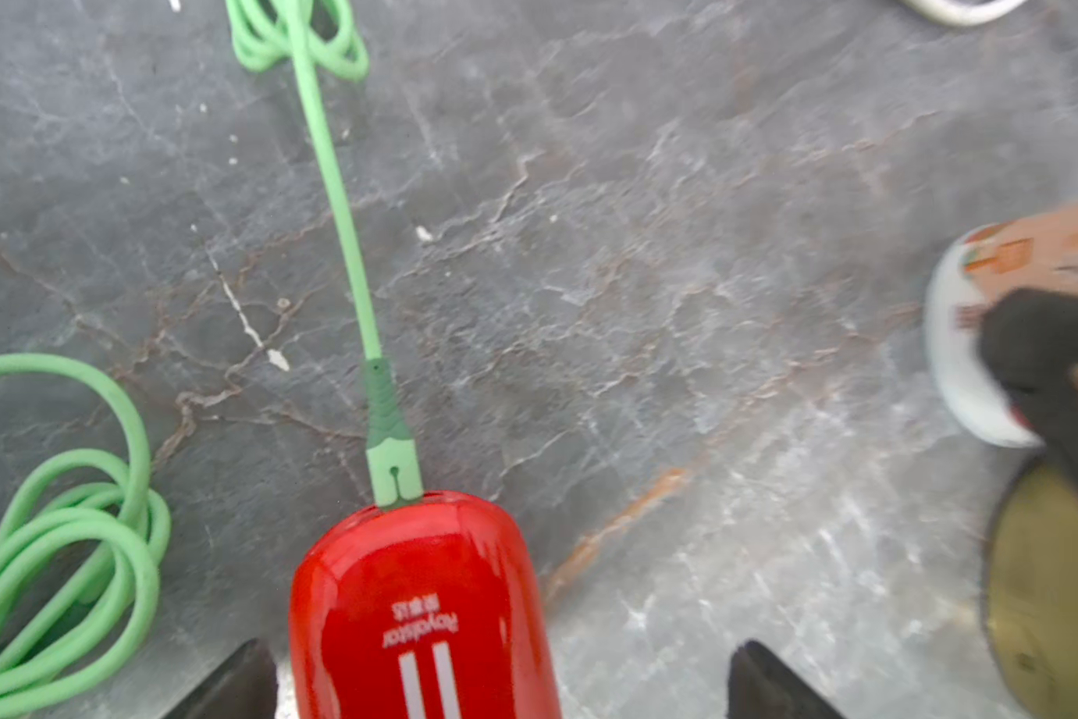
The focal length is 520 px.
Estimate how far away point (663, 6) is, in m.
0.16
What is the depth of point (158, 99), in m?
0.13
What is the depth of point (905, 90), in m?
0.18
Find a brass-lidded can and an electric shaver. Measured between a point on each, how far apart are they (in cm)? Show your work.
Brass-lidded can: pixel (1073, 617), depth ≈ 15.8 cm
Electric shaver: pixel (421, 657), depth ≈ 10.5 cm
Gap in the image plane ≈ 19.0 cm
Depth gap = 15.8 − 10.5 = 5.3 cm
Straight-line distance = √(gap in the image plane² + depth gap²) = √(19.0² + 5.3²) = 19.7 cm
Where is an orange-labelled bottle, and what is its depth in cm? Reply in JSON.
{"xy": [1073, 268], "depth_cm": 14.4}
